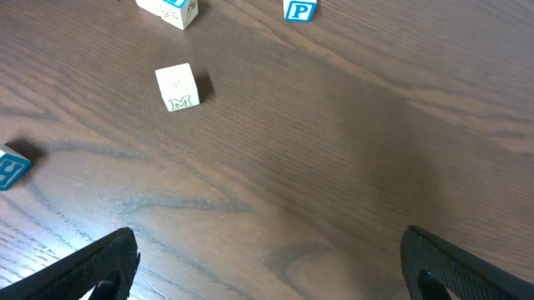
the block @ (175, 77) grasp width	1.2 inches
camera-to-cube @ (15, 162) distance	8.4 inches
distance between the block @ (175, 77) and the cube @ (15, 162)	5.6 inches
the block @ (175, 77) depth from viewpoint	9.4 inches
